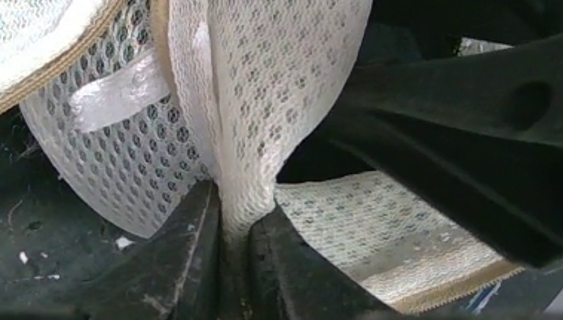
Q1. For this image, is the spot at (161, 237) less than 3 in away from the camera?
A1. nope

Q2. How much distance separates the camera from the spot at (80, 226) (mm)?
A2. 205 mm

